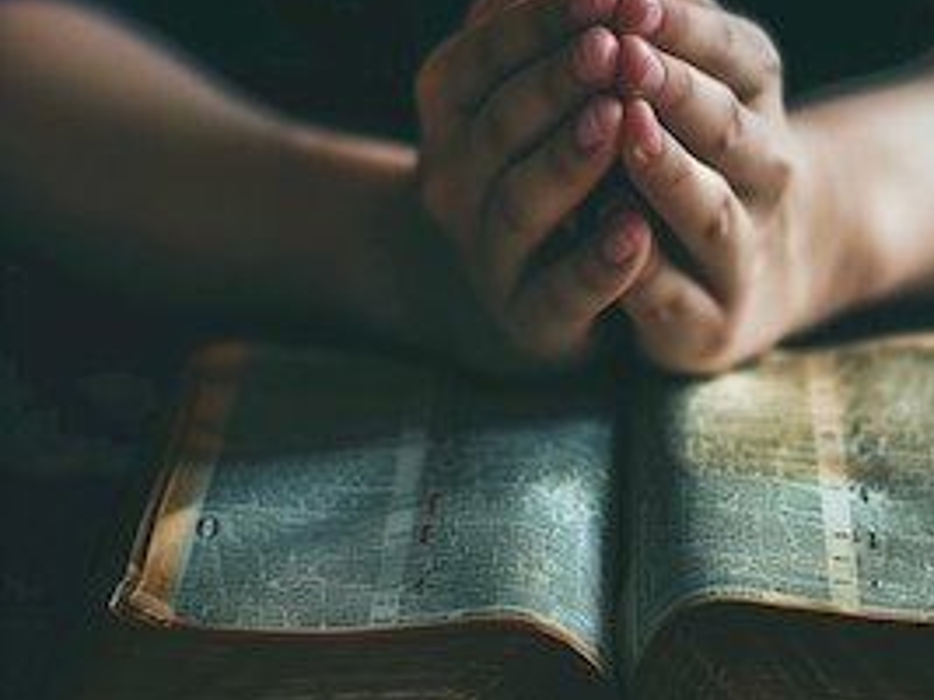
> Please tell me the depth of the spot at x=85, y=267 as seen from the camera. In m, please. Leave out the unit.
1.224
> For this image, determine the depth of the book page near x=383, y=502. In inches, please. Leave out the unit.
40.3
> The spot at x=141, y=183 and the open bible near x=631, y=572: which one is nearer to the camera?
open bible near x=631, y=572
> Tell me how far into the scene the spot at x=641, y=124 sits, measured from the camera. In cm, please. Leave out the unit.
104.3
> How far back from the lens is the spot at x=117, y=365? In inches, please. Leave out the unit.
45.9
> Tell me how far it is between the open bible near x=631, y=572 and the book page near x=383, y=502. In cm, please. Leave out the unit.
7.9
